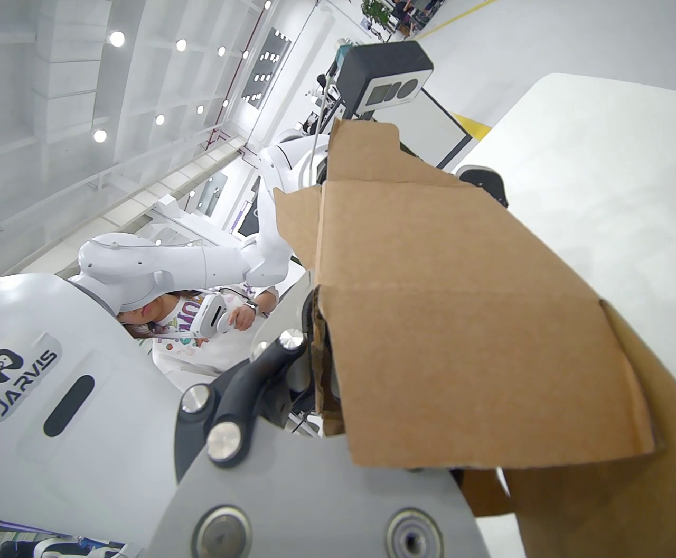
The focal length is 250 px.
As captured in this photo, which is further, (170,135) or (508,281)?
(170,135)

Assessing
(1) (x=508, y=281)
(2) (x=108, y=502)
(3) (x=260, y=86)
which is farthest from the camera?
(3) (x=260, y=86)

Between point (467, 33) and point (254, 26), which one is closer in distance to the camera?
point (467, 33)

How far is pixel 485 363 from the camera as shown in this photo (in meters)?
0.06

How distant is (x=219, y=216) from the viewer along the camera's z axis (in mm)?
5711

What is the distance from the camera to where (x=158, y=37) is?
12.065 ft

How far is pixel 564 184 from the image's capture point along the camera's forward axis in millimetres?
305

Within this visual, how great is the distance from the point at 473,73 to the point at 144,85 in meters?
4.99

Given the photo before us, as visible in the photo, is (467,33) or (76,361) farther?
(467,33)

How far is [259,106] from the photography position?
581.8 centimetres

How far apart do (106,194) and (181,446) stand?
239.54 inches

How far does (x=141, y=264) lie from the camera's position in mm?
422

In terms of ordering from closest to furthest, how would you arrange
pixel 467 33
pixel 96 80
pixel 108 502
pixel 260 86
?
pixel 108 502, pixel 467 33, pixel 96 80, pixel 260 86

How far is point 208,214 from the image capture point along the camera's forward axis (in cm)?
575.3

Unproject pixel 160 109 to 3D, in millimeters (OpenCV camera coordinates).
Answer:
(-3172, -2860, 4545)

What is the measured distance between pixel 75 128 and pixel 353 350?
549.5 centimetres

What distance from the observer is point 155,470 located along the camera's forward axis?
31.6cm

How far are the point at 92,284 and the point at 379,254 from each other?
493 millimetres

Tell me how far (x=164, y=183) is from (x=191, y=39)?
2719 mm

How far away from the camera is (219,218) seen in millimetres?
5707

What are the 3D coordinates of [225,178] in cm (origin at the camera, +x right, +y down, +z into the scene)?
(-240.4, -194.9, 578.1)

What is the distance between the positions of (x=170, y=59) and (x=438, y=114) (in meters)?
5.10

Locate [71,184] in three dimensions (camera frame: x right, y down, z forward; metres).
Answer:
(-4.198, -1.258, 3.822)
